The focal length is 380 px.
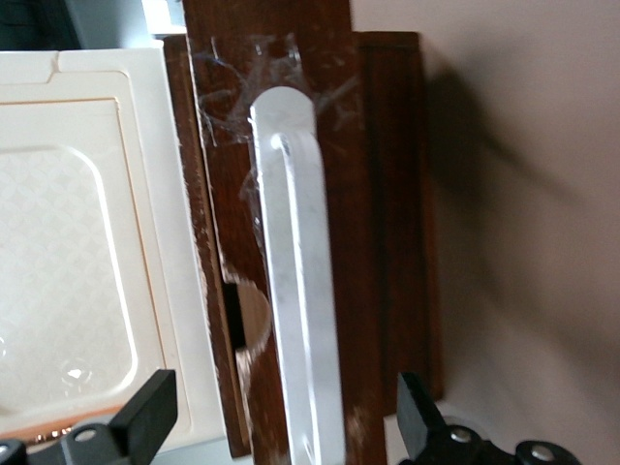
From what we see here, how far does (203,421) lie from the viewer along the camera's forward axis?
1.138ft

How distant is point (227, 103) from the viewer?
17.1cm

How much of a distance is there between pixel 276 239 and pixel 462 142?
0.636 feet

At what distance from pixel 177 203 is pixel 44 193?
9.9 centimetres

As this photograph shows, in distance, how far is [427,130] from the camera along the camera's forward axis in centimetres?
32.6

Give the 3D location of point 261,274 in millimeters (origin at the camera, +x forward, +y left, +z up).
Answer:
(194, 27, -19)

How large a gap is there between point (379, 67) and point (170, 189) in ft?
0.64

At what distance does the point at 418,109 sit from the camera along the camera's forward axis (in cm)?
31.8

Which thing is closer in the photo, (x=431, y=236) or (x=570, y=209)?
(x=570, y=209)

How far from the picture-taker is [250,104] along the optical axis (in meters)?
0.17

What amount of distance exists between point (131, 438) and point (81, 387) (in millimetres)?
261

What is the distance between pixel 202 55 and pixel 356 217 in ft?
0.34

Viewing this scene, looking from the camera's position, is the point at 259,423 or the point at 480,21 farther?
the point at 480,21

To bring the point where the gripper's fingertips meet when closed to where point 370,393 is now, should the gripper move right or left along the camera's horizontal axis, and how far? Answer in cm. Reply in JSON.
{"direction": "right", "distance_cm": 4.6}

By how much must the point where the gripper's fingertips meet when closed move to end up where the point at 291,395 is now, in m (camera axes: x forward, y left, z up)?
(0.019, -0.002, -0.025)

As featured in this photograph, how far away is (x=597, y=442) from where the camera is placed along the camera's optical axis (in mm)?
213

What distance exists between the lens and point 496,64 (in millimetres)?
242

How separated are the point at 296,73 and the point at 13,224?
26.0cm

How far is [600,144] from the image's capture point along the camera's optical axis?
18.4 centimetres

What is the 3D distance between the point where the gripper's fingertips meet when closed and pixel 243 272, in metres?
0.05

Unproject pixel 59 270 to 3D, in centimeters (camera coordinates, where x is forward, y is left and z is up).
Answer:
(29.9, 20.3, -2.7)

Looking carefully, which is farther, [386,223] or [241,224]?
[386,223]

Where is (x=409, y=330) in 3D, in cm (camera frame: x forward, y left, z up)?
(35.0, -9.0, -8.7)

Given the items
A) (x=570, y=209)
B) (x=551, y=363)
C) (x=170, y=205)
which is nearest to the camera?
(x=570, y=209)

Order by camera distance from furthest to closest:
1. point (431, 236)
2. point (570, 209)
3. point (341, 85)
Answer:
point (431, 236), point (570, 209), point (341, 85)

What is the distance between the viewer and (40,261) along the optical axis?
295mm

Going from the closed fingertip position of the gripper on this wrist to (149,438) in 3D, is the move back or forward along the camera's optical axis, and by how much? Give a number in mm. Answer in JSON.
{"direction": "back", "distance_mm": 44}
